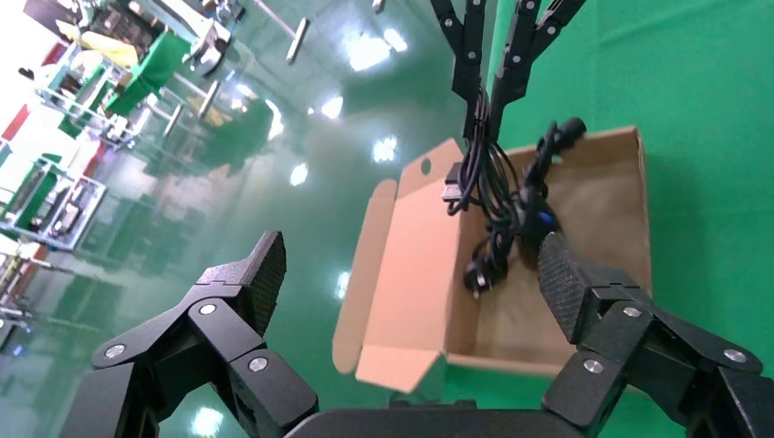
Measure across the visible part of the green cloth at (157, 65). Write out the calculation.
True size: about 78.4 cm
Edges: (117, 113), (180, 38)
Apparent size = sqrt((180 - 117)^2 + (113 - 38)^2) = 98 px
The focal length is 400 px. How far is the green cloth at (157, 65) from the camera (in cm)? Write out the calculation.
Depth = focal length * true size / apparent size = 400 * 78.4 / 98 = 320.0 cm
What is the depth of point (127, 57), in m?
3.885
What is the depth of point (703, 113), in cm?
37.9
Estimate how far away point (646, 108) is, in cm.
41.5
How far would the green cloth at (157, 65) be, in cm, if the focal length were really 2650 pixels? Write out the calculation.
Depth = focal length * true size / apparent size = 2650 * 78.4 / 98 = 2120.0 cm
